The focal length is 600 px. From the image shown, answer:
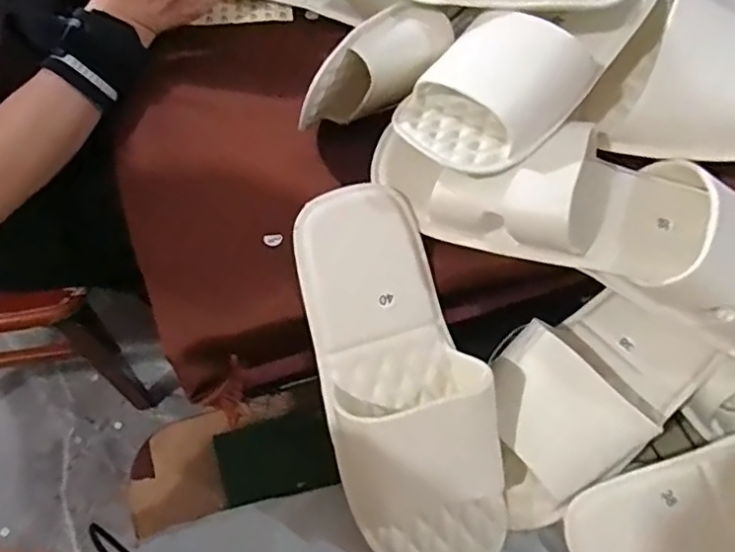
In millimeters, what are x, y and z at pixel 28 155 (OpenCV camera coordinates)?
(-275, -98, 456)

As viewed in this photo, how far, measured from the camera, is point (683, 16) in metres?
0.435

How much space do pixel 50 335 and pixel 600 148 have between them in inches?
34.06

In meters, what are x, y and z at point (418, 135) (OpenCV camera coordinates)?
(0.033, -0.093, 0.403)

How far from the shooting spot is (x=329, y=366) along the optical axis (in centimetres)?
41.1

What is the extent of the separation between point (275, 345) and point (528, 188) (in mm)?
193

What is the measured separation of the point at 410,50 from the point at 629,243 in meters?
0.201

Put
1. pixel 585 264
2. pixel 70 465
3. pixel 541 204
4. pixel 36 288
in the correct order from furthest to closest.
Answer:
pixel 70 465 → pixel 36 288 → pixel 585 264 → pixel 541 204

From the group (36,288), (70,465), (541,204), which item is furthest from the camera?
(70,465)

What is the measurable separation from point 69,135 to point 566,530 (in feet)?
1.602

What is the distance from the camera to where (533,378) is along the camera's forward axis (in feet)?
1.474

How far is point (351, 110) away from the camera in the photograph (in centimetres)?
46.5

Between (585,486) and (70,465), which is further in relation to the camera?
(70,465)

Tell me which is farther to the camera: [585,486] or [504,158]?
[585,486]

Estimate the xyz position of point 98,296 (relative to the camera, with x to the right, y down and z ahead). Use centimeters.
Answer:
(-46.9, 3.6, 99.9)

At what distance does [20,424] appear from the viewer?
1.054m

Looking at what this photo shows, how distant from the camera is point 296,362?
41.3 centimetres

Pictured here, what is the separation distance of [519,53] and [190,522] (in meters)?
0.392

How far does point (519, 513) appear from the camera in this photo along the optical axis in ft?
1.468

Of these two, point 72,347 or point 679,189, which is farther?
point 72,347

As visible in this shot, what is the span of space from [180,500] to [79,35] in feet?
1.250

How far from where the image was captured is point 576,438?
17.36 inches

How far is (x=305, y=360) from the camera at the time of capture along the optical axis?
1.364ft
